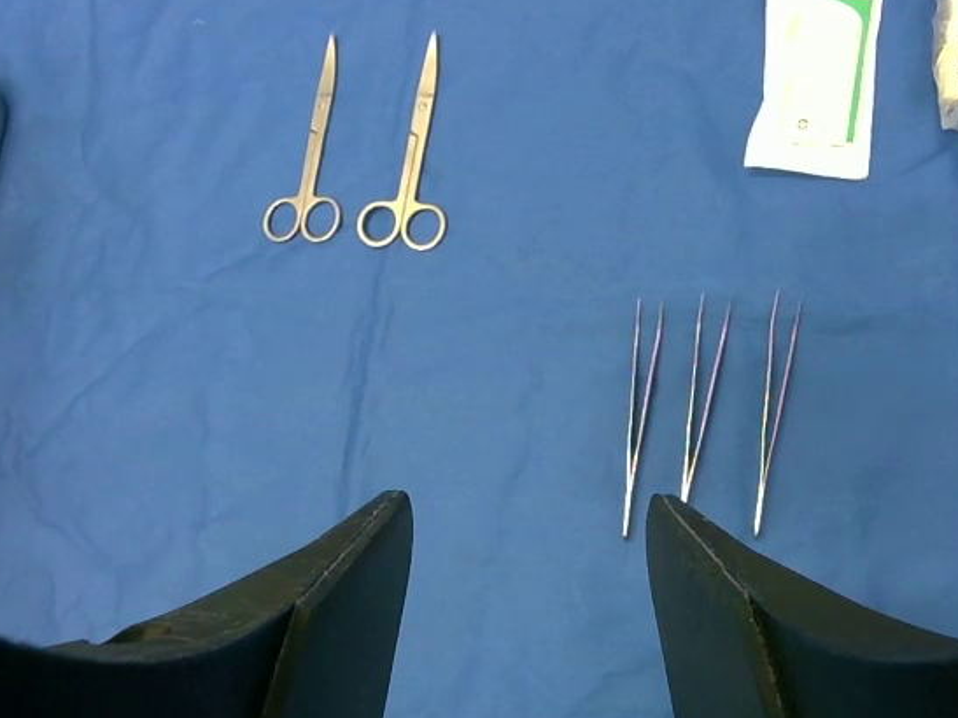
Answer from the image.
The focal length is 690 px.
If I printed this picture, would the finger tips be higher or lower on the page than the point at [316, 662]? higher
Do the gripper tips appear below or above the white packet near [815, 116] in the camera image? below
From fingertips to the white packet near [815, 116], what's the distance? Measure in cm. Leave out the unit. 30.1
